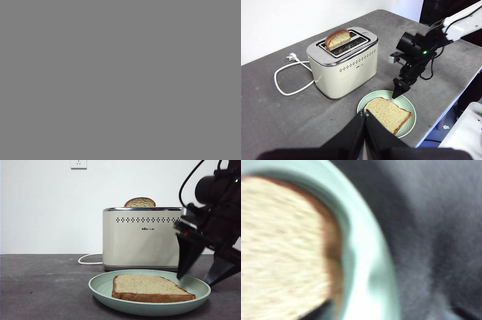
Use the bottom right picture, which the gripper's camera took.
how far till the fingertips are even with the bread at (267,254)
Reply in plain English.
The fingertips would come level with the bread at (267,254) after a forward move of 3.1 cm.
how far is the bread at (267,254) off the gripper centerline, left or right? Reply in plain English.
The lateral offset of the bread at (267,254) from the gripper fingertips is 7.7 cm left.
